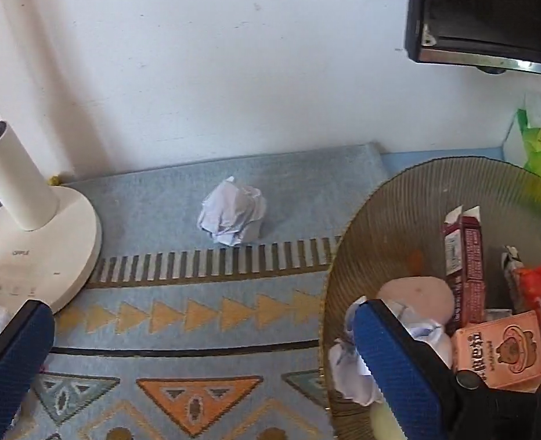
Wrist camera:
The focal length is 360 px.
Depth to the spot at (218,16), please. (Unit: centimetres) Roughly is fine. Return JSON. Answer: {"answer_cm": 22}
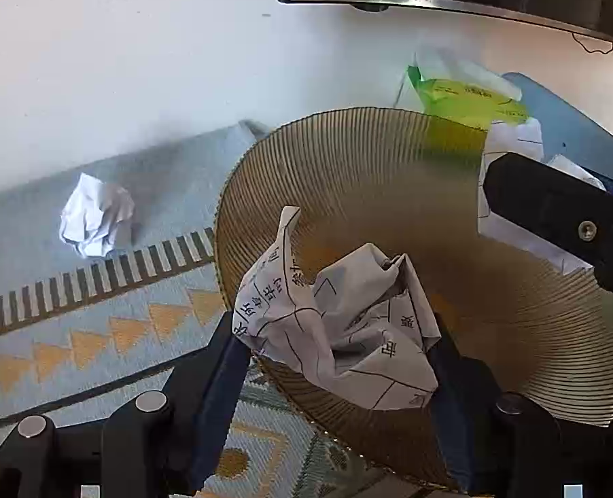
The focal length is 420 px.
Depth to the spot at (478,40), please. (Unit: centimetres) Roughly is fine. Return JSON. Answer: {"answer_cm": 41}
